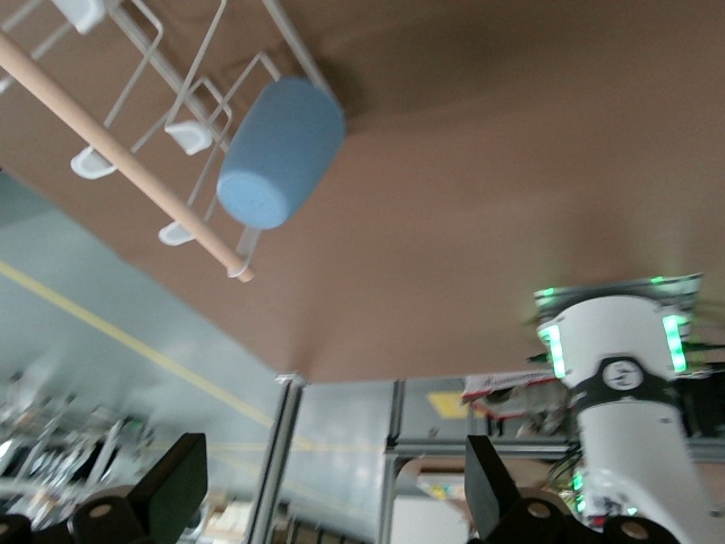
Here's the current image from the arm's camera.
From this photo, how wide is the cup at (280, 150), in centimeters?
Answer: About 6.7 cm, judging by the image.
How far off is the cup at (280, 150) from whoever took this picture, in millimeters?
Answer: 298 mm.
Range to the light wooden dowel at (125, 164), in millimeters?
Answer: Depth: 268 mm.
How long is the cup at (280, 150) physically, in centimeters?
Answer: Somewhere around 12.0 cm.
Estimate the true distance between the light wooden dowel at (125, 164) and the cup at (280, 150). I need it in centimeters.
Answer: I get 9.6 cm.
